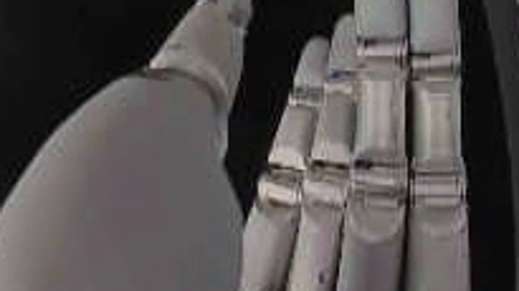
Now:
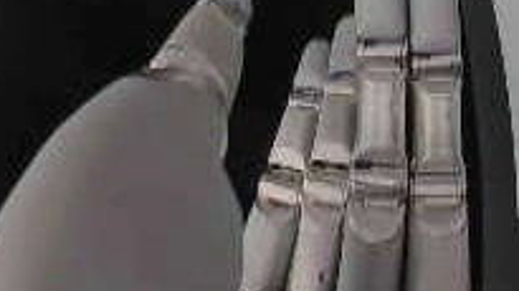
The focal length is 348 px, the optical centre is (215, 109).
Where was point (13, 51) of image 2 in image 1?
[27, 68]
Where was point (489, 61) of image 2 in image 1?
[515, 60]
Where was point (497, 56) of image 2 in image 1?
out of view
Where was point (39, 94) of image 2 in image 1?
[54, 111]
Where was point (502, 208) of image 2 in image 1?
out of view
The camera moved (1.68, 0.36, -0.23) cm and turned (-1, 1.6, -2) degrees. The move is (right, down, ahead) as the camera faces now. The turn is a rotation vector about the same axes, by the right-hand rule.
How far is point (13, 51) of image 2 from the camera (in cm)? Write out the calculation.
In image 1: (27, 68)
Lens distortion: too large to triangulate
Depth ≈ 85.4 cm
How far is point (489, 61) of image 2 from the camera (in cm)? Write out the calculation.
In image 1: (515, 60)
Lens distortion: too large to triangulate
Depth ≈ 21.5 cm
